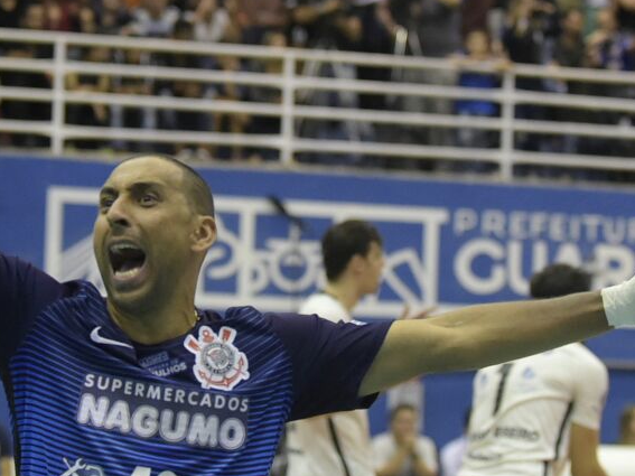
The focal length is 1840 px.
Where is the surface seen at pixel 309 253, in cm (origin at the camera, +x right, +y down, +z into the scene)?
(-7, 15, 1741)

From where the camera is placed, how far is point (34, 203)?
55.3ft

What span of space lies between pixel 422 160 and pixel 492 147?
0.75 meters

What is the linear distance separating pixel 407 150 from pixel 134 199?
1342 cm

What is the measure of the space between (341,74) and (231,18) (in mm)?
1229

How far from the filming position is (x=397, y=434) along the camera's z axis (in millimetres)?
15769

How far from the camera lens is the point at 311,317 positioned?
15.1ft

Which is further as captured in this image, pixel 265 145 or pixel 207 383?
pixel 265 145

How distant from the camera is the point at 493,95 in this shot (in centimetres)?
1772

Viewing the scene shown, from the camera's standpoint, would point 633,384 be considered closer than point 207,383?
No

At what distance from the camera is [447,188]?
17.9 m

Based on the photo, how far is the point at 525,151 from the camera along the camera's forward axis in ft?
62.0

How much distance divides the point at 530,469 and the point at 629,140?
1234 centimetres

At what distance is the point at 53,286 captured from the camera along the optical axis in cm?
437

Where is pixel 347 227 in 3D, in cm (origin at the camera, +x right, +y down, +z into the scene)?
(14, -5, 833)

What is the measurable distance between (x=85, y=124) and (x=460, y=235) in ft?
12.9

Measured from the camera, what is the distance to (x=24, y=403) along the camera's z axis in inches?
168

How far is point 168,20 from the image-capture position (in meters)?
18.2

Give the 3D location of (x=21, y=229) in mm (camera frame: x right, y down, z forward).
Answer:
(-2719, -82, 16832)

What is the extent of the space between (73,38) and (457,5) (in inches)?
157

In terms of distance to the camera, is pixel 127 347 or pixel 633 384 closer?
pixel 127 347
